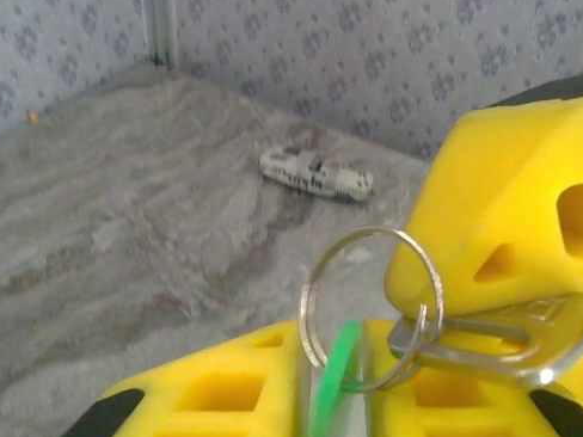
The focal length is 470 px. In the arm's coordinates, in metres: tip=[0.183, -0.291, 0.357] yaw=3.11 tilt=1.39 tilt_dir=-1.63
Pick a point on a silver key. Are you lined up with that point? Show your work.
Silver key: pixel (505, 342)
Where the gripper would land if lowered vertically: below the picture
Offset right in the picture: about 0.019 m
Offset up in the picture: about -0.017 m, ignoring height (the point only appears above the landing spot because of the viewpoint)
Picture right, in the arm's axes = (cos(yaw), sin(yaw)) = (cos(3.11), sin(3.11)) = (-1.000, 0.032)
Picture up, in the arm's axes = (-sin(yaw), cos(yaw)) = (-0.032, -1.000)
Move = offset right * picture right + offset up * picture up = 0.019 * (-1.000, 0.032) + (-0.017) * (-0.032, -1.000) = (-0.018, 0.018) m
Target = tip + move = (0.183, -0.291) + (-0.018, 0.018) = (0.165, -0.273) m
Length of the move = sqrt((-0.018)^2 + 0.018^2) = 0.025 m
Lined up (within 0.02 m)? 0.025 >= 0.02, so no
